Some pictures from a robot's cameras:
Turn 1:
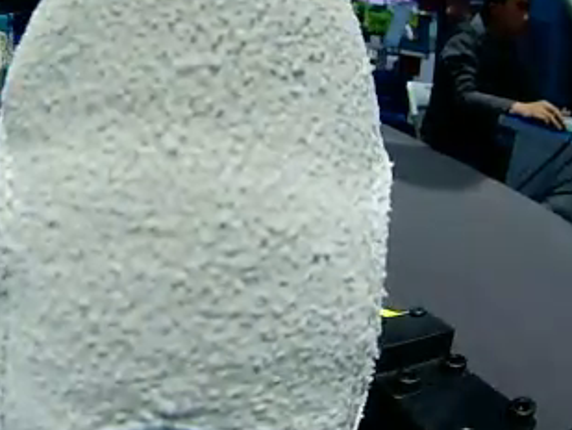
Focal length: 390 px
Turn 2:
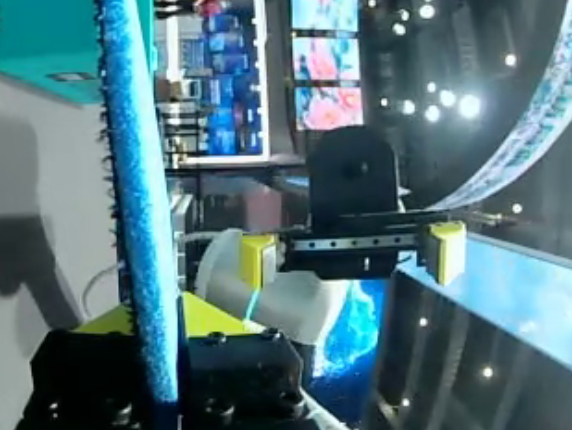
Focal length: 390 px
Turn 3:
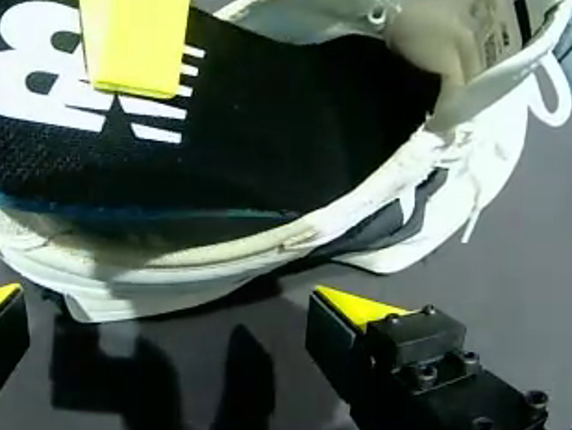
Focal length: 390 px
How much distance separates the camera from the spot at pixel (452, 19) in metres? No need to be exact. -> 0.11 metres.
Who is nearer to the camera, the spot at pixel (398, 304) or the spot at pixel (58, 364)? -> The spot at pixel (58, 364).
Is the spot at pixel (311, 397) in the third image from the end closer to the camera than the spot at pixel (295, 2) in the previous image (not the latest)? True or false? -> True.
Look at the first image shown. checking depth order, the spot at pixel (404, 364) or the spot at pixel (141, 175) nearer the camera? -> The spot at pixel (141, 175).
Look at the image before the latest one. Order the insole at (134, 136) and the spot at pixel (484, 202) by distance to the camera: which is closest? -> The insole at (134, 136).
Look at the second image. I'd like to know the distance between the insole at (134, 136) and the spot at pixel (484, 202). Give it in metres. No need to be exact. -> 5.93 metres.
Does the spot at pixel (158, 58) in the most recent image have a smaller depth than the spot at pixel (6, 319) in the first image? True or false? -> False.
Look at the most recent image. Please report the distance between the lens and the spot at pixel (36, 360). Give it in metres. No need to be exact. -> 0.15 metres.
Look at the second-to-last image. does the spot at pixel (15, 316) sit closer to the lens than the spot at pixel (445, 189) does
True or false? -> True.
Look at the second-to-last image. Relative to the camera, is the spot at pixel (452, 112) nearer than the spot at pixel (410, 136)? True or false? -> True.
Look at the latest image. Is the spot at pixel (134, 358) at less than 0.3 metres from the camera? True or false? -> True.
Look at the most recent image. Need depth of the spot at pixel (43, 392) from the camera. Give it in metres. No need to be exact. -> 0.15 metres.
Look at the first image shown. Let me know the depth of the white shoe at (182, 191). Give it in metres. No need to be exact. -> 0.05 metres.
